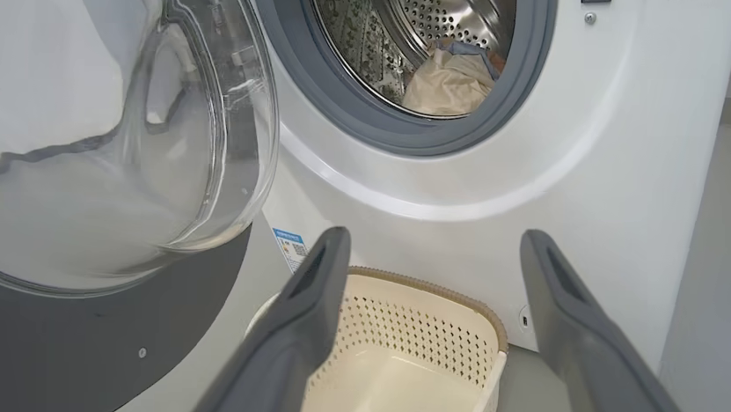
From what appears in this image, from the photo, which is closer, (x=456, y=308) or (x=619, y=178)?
(x=619, y=178)

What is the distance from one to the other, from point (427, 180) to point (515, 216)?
11.1cm

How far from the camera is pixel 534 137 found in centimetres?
38.2

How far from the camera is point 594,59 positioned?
31.1 centimetres

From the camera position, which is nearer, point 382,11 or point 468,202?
point 468,202

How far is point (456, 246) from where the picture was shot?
1.640 ft

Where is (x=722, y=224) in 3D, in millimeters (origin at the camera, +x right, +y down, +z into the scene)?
(592, 34, 648)

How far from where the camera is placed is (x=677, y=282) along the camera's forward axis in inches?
14.48

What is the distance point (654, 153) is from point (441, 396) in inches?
15.57

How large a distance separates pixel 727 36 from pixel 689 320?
0.436 meters

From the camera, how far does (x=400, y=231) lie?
541 millimetres

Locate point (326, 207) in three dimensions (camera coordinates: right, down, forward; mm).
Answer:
(-51, 0, 596)

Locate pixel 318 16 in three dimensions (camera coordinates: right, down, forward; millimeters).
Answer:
(-56, -229, 512)

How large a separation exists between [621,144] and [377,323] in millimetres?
402

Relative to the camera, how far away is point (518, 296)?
19.45 inches

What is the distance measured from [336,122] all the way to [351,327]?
286mm

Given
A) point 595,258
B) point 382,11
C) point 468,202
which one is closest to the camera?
point 595,258

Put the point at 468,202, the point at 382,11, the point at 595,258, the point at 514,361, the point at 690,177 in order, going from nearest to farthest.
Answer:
the point at 690,177 < the point at 595,258 < the point at 468,202 < the point at 514,361 < the point at 382,11

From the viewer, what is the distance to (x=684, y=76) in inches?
10.53

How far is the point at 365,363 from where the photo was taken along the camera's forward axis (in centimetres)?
62.3

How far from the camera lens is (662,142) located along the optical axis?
30.2 centimetres

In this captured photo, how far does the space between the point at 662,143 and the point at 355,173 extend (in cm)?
34.0

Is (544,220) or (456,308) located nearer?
(544,220)
